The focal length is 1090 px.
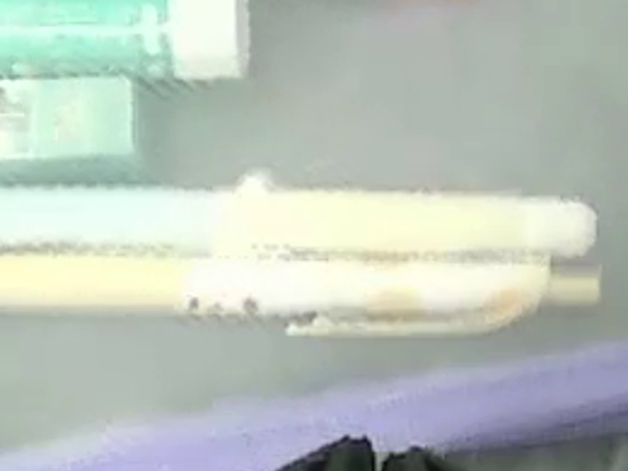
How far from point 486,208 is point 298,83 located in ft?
0.152

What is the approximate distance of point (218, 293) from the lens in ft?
0.696

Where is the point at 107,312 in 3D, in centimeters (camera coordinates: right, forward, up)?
(-4.0, 21.8, -1.5)

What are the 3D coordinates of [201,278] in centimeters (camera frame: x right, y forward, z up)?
(-2.1, 21.3, -0.8)

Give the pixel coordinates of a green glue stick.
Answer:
(25, 25)

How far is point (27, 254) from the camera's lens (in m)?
0.220

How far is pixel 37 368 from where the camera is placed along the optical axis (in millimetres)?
219

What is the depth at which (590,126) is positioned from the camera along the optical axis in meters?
0.215

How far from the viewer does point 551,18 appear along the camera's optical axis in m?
0.221

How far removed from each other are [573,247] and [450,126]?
0.034 m

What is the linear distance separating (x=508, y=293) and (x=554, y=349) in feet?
0.045

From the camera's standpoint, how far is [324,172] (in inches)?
8.51

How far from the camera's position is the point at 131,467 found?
0.638ft

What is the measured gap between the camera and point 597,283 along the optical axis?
206 mm

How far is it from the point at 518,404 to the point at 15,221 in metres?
0.104
